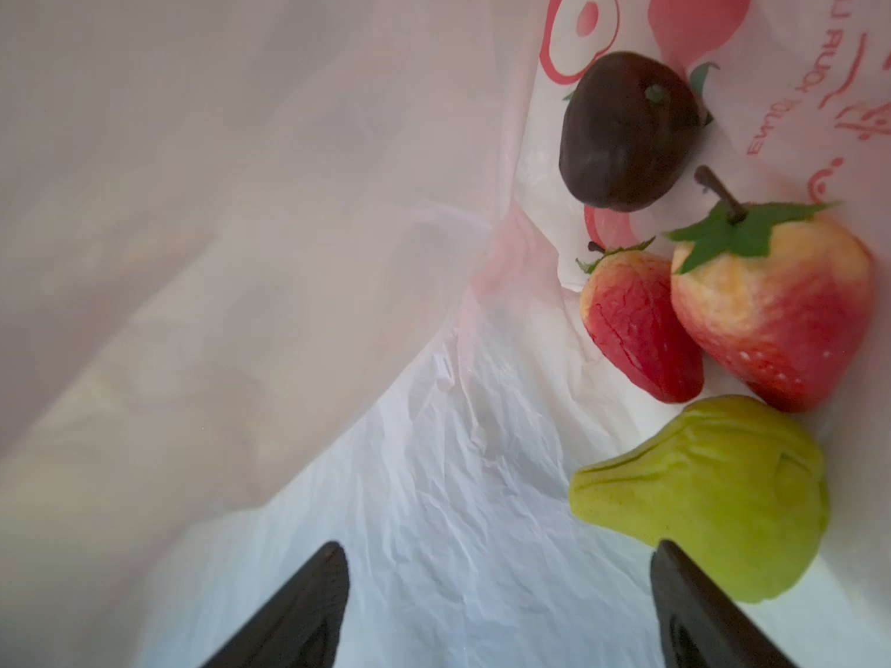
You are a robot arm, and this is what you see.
If you kept only the pixel columns with index below width / 2, would the wrinkled green pear still be visible? no
Turning the camera which way, right or left, would fail to move the wrinkled green pear toward the centre of the frame? left
Which direction, right or left, do you sweep the dark purple ball to get it closer to the gripper, as the camera sees it? left
To bring the dark purple ball and the gripper together by moving only the gripper, which way should it go in the camera view: right or left? right
With y measured upward from the image's bottom edge, is the y of the wrinkled green pear greater than the y of the dark purple ball? no
